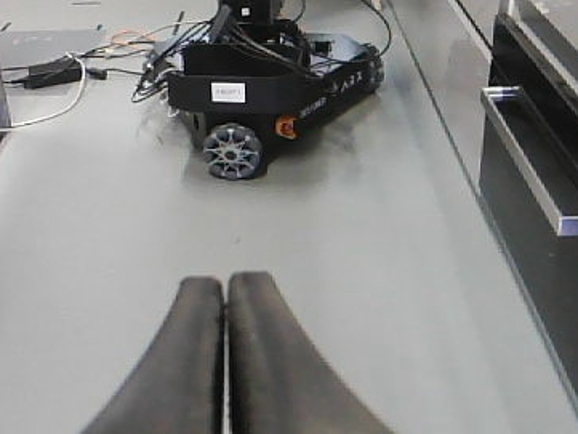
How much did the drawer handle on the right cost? I can't tell its cost from a photo.
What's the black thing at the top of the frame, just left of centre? It's a black wheeled robot base with cables on top.
Who is nearer to the camera, the pale grey floor at pixel (x=82, y=261) or point (x=202, y=45)? Answer in a sentence. In the depth comparison of the pale grey floor at pixel (x=82, y=261) and point (x=202, y=45), the closer one is the pale grey floor at pixel (x=82, y=261).
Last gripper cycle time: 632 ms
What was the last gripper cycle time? The last gripper cycle took 632 ms.
What is the depth value of point (x=393, y=257) in m? Answer in a sentence. The camera depth at point (x=393, y=257) is 1.68 m.
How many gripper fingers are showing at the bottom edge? There are two gripper fingers showing.
